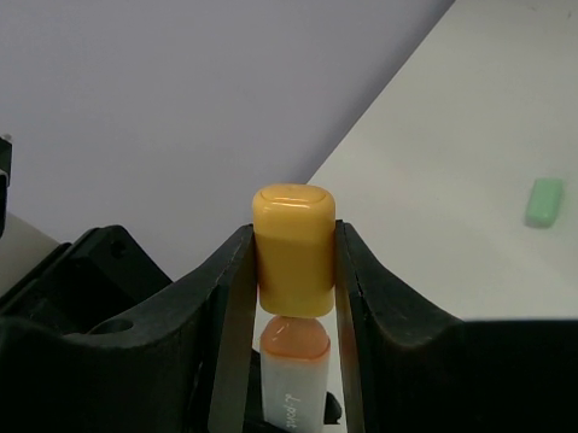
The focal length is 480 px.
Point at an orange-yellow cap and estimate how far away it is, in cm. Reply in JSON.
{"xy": [293, 216], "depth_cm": 13.1}
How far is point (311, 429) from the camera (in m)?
0.176
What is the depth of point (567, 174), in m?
0.427
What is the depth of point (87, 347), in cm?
4.2
